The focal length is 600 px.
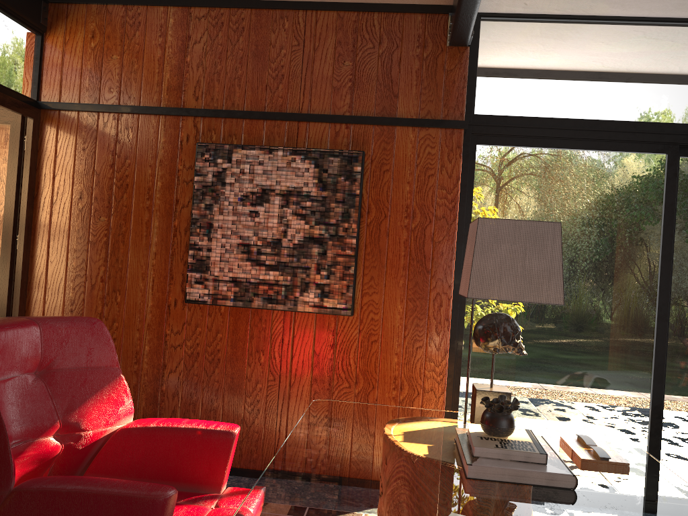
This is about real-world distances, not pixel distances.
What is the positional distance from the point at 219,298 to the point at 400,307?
3.16ft

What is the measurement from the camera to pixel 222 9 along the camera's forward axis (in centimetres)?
328

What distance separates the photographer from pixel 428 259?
314cm

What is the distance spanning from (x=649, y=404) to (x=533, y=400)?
59 cm

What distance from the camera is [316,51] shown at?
3219 millimetres

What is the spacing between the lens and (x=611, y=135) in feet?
10.2

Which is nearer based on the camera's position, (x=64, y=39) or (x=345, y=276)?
(x=345, y=276)

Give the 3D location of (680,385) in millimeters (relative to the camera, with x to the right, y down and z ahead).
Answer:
(1760, 670, 3118)

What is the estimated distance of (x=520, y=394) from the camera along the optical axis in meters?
3.16

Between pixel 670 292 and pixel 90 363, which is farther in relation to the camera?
pixel 670 292

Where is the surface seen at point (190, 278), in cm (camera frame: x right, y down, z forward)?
(-83, 11, 321)

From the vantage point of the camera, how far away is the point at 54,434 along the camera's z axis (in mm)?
1730

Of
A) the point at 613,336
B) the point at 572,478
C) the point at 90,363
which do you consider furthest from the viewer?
the point at 613,336

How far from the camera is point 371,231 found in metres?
3.17

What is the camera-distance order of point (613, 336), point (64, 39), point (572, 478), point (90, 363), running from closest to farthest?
point (572, 478) < point (90, 363) < point (613, 336) < point (64, 39)

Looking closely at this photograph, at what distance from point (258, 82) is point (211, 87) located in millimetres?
260

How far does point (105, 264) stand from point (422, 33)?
214 cm

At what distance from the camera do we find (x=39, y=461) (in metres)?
1.70

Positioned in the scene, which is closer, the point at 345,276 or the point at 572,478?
the point at 572,478

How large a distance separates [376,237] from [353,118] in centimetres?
65

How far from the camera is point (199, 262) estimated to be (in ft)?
10.5

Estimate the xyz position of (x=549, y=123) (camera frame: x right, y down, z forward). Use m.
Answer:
(1.09, -0.71, 3.15)

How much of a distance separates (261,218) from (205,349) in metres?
0.78
